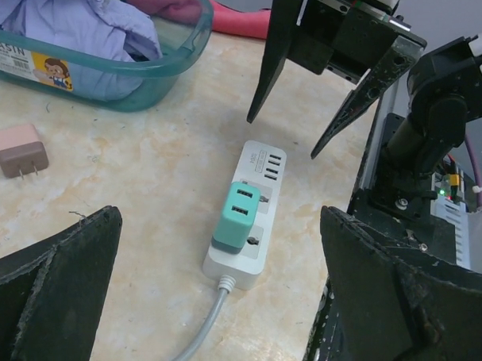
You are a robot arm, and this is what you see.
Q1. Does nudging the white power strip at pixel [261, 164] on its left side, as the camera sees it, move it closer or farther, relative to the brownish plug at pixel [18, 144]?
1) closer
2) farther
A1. 2)

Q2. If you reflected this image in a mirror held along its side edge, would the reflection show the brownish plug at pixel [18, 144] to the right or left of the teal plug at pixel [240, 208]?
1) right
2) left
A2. 1)

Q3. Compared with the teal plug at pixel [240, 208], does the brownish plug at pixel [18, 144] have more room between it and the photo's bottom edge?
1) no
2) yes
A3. 2)

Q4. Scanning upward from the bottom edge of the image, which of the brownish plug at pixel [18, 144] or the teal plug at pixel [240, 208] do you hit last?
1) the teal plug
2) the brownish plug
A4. 2)

